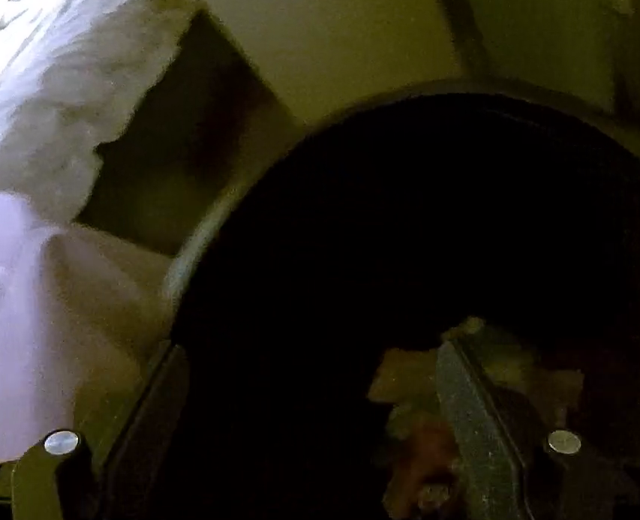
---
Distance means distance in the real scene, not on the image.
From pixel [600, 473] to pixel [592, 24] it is 43 centimetres.
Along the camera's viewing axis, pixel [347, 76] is 69 centimetres out.
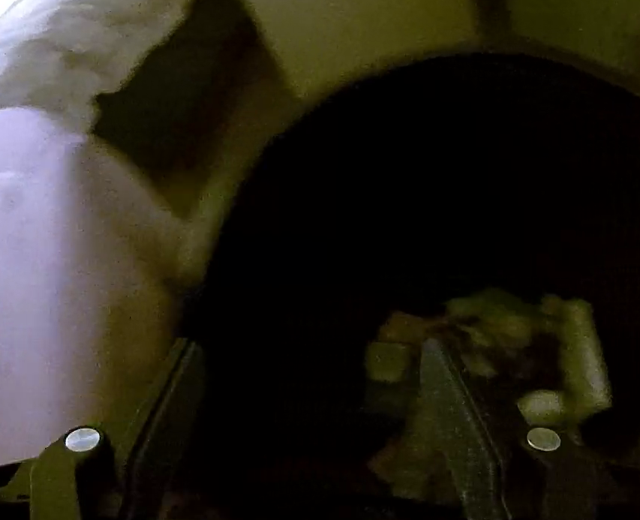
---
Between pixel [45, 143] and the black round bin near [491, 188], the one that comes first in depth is pixel [45, 143].
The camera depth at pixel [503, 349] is 38 centimetres.
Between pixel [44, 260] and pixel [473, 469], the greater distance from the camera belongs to pixel [44, 260].
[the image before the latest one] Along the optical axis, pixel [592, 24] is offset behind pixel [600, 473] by 28 centimetres.
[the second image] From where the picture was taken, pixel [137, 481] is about 7 centimetres away.
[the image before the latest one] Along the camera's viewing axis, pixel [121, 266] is 31 centimetres out.
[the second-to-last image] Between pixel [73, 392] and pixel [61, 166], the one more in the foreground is pixel [73, 392].
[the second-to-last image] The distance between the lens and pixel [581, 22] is 34 centimetres.
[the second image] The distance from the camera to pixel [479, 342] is 40 centimetres.
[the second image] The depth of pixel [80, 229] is 18 centimetres.
